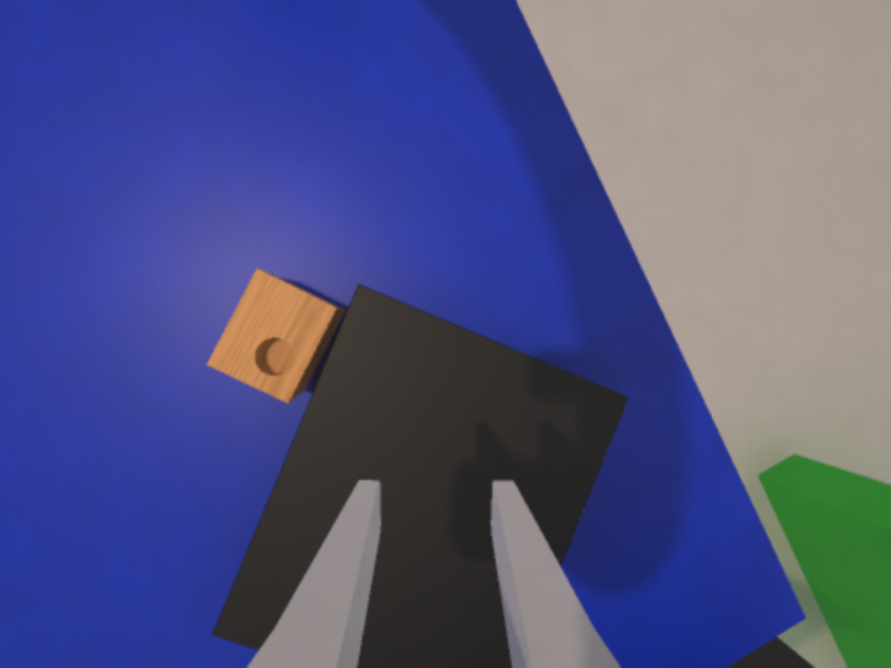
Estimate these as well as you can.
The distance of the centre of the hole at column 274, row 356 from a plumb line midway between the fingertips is 92 millimetres.
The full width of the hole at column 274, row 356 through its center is 25 millimetres.
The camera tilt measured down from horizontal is 84 degrees.
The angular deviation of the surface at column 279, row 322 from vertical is 90 degrees.
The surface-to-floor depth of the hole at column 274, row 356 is 15 millimetres.
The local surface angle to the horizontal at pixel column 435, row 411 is 0 degrees.
